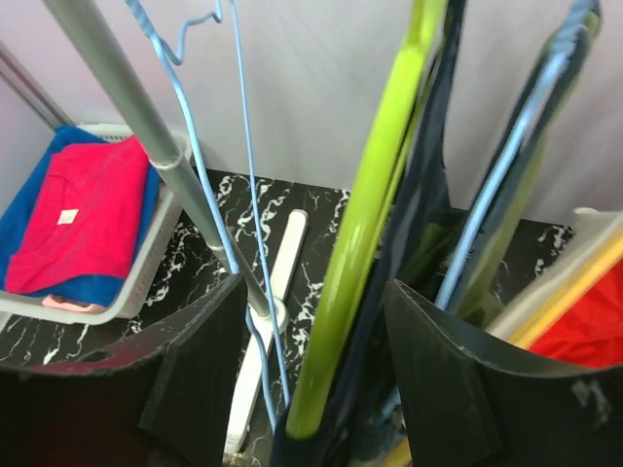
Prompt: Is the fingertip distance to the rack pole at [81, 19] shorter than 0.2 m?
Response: yes

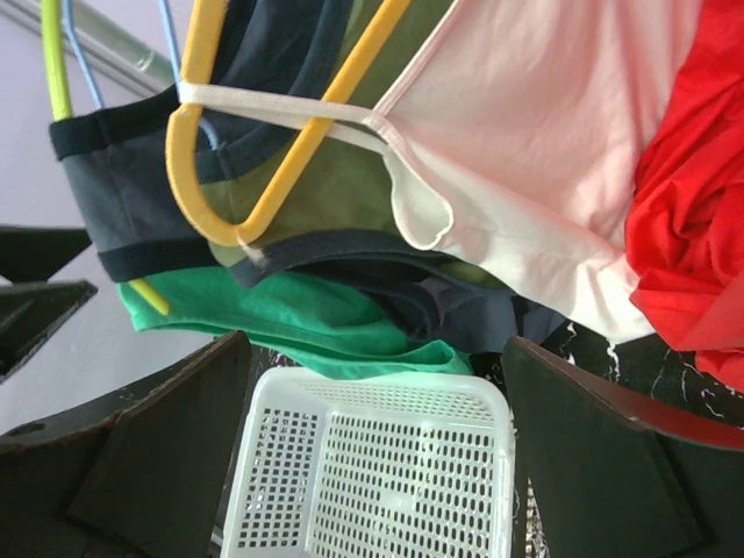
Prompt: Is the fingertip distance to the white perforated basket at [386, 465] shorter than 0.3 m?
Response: no

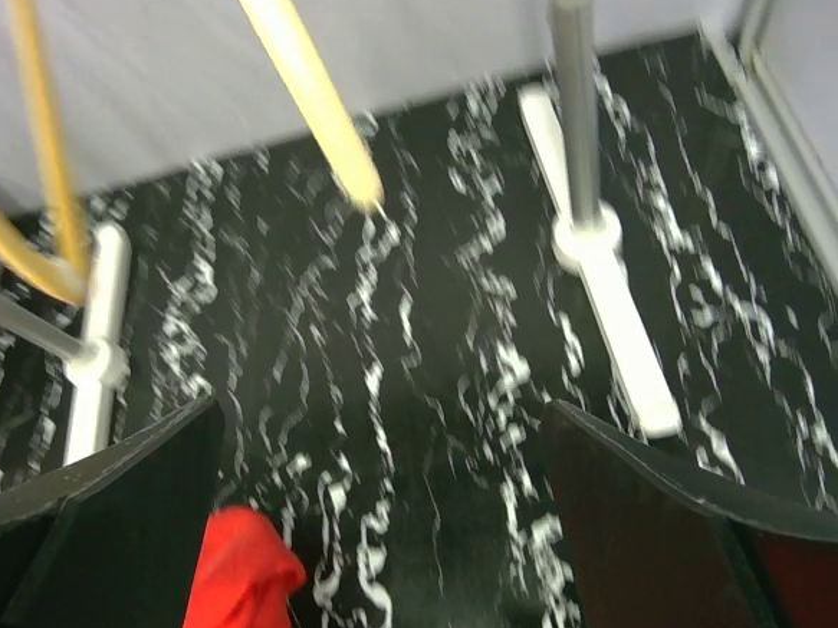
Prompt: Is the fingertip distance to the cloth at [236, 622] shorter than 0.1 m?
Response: no

